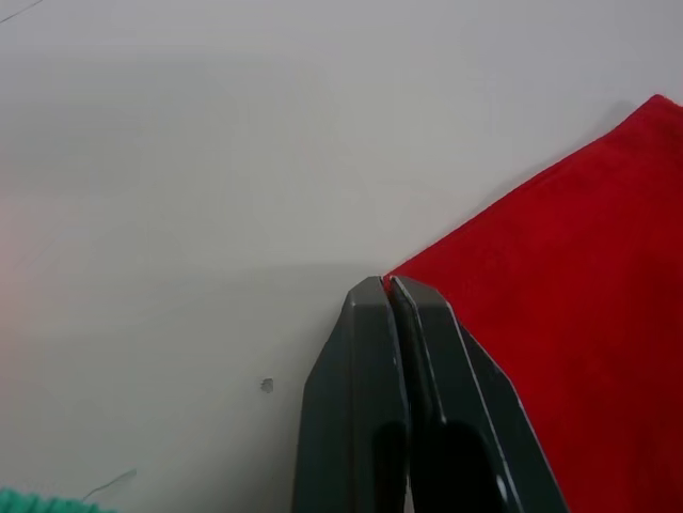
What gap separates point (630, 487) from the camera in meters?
0.079

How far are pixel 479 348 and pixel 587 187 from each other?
0.260 ft

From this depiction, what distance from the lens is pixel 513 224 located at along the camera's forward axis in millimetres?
110

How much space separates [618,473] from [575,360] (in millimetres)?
23

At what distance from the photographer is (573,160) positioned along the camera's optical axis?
0.127 metres

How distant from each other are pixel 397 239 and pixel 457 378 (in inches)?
2.17

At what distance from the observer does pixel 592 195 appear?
0.117 meters

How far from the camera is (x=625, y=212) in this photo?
0.115 metres

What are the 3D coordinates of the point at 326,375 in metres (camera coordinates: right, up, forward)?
(-0.003, -0.019, 0.067)

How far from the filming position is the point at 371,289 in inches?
3.25

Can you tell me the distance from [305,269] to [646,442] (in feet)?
0.268

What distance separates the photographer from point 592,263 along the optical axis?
4.18 inches

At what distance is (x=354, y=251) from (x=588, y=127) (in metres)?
0.093

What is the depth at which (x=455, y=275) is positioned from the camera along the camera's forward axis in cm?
10.4

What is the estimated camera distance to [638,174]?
122 mm

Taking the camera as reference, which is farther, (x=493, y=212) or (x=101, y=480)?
(x=493, y=212)

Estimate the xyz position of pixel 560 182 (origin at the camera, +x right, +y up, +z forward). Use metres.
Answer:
(0.063, 0.021, 0.119)

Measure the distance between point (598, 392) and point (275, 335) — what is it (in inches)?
2.84

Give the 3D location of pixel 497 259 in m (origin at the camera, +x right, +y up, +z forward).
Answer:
(0.039, -0.001, 0.105)

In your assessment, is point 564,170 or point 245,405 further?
point 564,170
